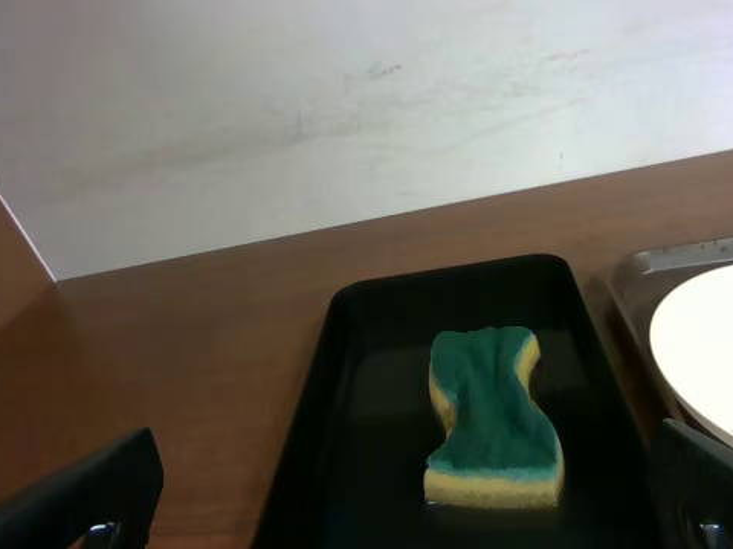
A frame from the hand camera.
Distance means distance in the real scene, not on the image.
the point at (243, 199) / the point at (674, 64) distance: 0.520 meters
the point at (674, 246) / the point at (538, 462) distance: 0.243 meters
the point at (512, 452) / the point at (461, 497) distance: 0.035 meters
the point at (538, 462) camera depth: 0.237 meters
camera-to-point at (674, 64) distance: 0.501 meters
